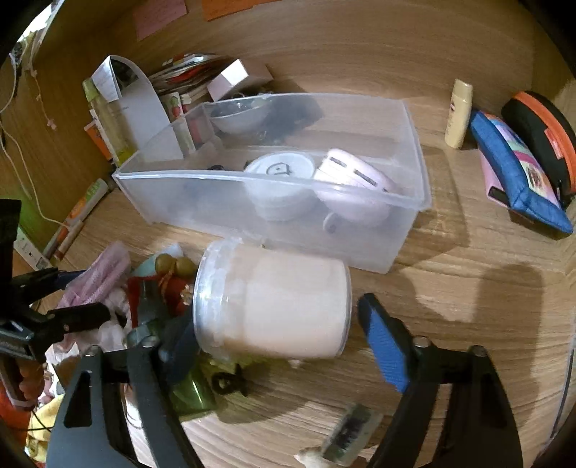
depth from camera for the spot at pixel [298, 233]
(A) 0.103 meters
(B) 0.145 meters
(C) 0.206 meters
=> B
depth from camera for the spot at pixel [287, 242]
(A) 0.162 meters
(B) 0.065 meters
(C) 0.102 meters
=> A
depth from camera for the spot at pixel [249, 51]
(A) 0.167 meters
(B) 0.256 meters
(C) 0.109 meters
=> B
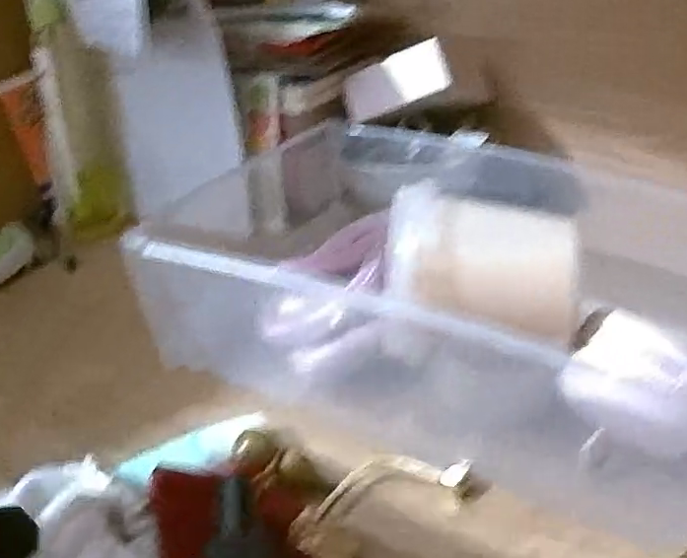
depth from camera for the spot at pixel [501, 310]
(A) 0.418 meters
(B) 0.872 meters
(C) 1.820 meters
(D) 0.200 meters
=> D
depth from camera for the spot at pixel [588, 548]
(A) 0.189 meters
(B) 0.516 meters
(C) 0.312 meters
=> A
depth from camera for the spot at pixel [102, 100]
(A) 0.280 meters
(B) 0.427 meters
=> B
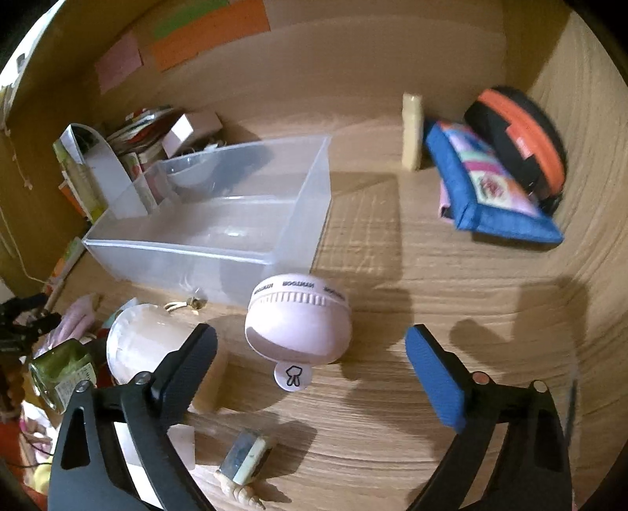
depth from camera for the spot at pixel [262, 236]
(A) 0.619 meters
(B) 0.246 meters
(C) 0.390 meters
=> B
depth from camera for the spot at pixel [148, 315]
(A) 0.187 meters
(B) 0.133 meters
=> B
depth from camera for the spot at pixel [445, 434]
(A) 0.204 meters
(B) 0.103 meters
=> B
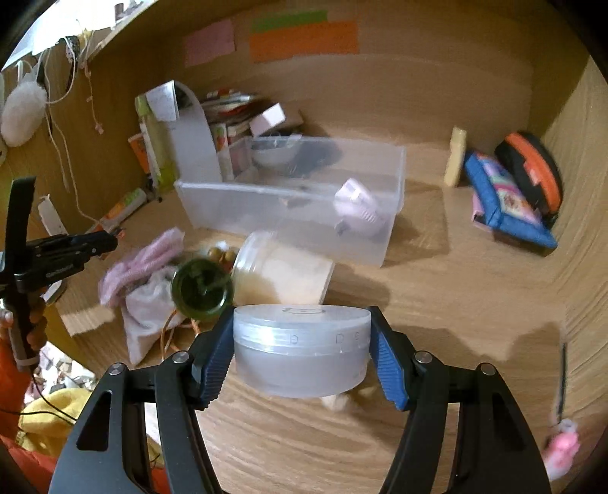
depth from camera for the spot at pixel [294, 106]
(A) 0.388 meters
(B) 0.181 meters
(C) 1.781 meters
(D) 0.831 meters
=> A
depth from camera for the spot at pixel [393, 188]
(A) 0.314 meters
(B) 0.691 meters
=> A
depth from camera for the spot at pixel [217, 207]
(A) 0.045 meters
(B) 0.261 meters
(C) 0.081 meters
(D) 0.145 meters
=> B
